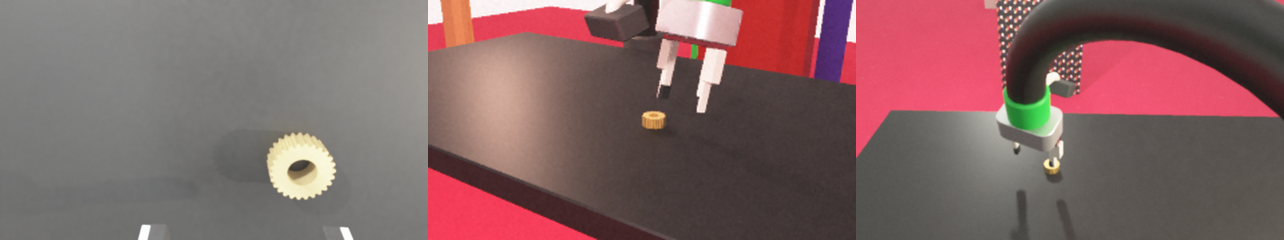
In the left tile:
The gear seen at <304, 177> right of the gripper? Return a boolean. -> True
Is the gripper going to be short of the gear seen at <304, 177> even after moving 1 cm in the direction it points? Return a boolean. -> True
